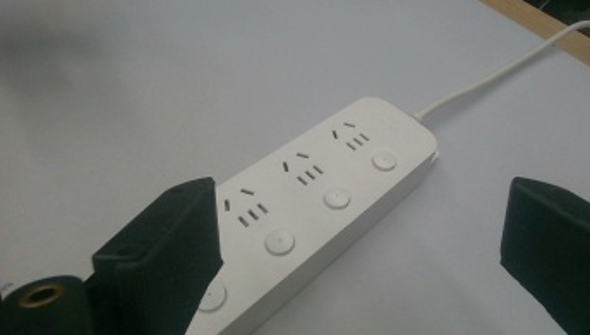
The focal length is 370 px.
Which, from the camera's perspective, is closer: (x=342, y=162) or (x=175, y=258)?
(x=175, y=258)

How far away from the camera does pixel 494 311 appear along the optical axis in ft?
0.665

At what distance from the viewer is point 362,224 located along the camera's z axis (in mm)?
218

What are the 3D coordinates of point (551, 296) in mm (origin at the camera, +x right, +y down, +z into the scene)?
(56, 28, 76)

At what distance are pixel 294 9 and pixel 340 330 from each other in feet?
1.108

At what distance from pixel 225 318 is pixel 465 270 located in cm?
14.4

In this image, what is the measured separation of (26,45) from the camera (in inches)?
13.64

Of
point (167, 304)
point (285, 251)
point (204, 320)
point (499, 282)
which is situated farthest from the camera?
point (499, 282)

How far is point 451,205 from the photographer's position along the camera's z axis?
0.816 feet

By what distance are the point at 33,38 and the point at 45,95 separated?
0.086m

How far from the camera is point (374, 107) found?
0.263 meters

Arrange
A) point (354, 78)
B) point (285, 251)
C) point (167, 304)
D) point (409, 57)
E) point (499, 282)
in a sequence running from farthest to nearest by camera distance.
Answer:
point (409, 57)
point (354, 78)
point (499, 282)
point (285, 251)
point (167, 304)

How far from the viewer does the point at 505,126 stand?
0.980 feet

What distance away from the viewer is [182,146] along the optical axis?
0.908 feet

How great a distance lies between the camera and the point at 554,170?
26.9cm

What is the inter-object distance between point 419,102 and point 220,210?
0.661 feet

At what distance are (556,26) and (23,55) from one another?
55.1cm

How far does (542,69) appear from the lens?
34.9cm

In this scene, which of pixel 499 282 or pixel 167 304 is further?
pixel 499 282

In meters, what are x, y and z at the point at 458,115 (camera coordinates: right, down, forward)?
(0.138, -0.043, 0.306)

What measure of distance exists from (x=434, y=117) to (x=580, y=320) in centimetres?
25.3

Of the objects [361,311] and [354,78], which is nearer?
[361,311]

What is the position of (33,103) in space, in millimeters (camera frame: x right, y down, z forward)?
(-201, -49, 299)
